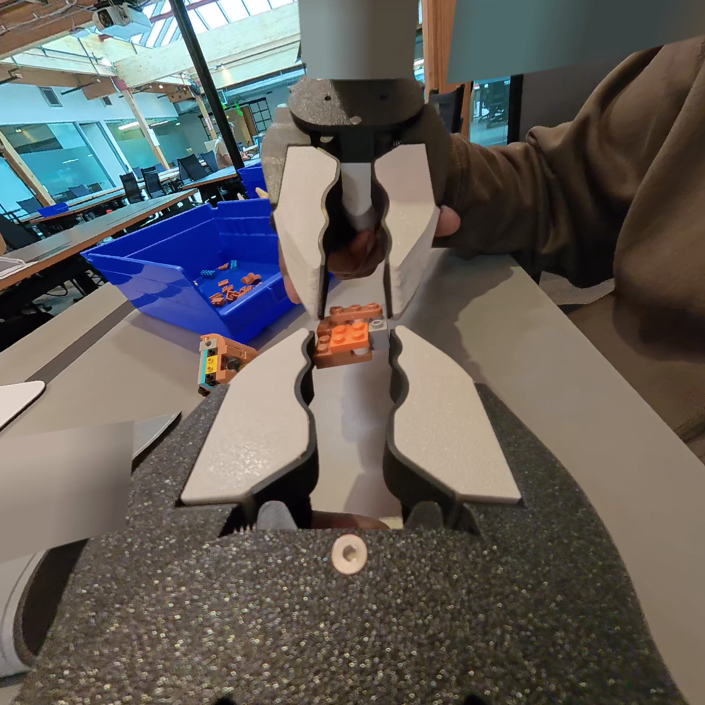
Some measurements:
Seen from the camera, which is farther off, the point at (351, 392) or the point at (548, 443)?
The point at (351, 392).
Does the point at (466, 346) lie farther from the camera than the point at (238, 418)? Reply YES or NO.
YES.
How far from the camera would you say the point at (328, 96) is?
15.9 centimeters.
Judging from the image, how far is the point at (238, 418) from the point at (309, 214)?
10.0 centimeters.
Is the point at (309, 214) or is the point at (647, 421) the farther one from the camera?
The point at (647, 421).
